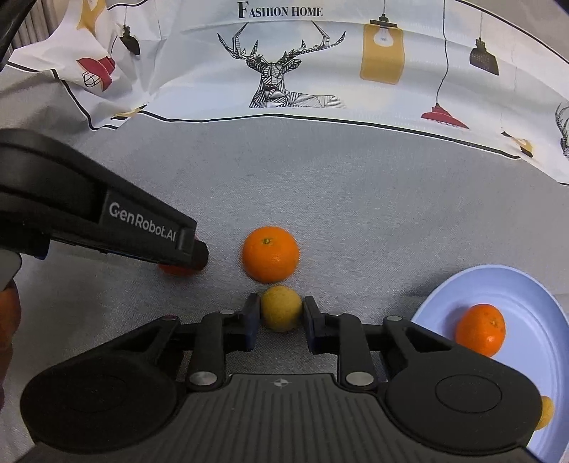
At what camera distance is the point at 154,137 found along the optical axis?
278mm

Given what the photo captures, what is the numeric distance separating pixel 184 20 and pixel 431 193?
43.3 centimetres

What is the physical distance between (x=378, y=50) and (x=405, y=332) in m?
0.387

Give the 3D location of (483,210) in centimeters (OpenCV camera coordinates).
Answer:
(20.4, -2.9, 21.1)

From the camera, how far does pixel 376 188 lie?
22.9cm

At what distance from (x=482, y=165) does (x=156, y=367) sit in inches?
14.10

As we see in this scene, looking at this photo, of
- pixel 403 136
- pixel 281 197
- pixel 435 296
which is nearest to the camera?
pixel 435 296

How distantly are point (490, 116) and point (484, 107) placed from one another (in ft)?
0.068

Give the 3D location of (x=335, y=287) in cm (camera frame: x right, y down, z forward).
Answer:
(3.7, 3.4, 17.9)

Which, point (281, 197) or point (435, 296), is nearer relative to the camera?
point (435, 296)

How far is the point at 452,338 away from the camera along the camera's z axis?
0.145 metres

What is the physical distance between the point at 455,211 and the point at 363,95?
0.214 meters

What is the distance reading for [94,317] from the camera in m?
0.159

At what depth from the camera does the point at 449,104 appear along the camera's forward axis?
31.3 centimetres

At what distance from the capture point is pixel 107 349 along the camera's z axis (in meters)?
0.062

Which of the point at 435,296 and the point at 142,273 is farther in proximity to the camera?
the point at 142,273

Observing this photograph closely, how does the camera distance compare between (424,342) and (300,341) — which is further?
(300,341)

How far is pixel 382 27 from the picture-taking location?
0.912 ft

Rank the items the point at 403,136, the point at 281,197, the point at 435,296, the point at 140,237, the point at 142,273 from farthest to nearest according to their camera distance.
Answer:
1. the point at 403,136
2. the point at 281,197
3. the point at 142,273
4. the point at 435,296
5. the point at 140,237

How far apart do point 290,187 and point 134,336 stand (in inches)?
7.16

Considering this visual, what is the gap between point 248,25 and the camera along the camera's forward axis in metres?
0.307

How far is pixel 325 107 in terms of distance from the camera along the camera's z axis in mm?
309

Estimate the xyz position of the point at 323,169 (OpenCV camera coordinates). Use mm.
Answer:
(38, -65, 242)
